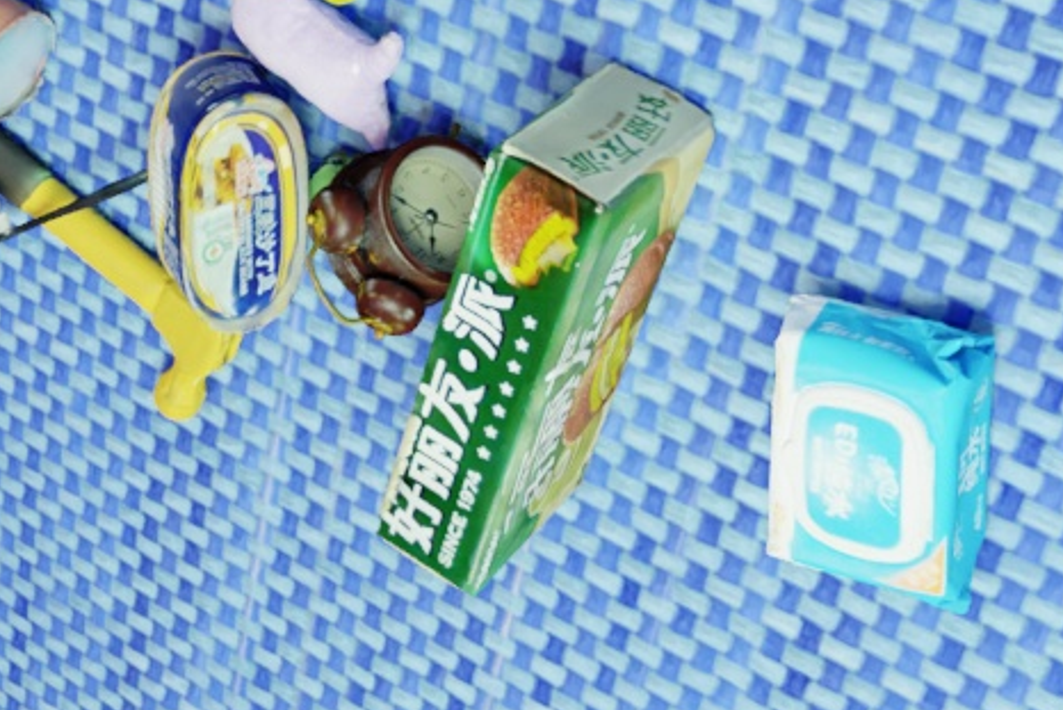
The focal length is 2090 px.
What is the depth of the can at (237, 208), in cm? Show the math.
Opposite edges: (228, 51), (228, 331)
Real size ≈ 14.5 cm
Size in the image = 331 − 51 = 280 px
Depth = focal length × real size ÷ size in the image = 2090 × 14.5 ÷ 280 = 108.2 cm
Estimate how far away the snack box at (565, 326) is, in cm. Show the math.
Opposite edges: (632, 71), (437, 575)
Real size ≈ 25.4 cm
Size in the image = √((632 − 437)² + (575 − 71)²) = 540 px
Depth = focal length × real size ÷ size in the image = 2090 × 25.4 ÷ 540 = 98.3 cm
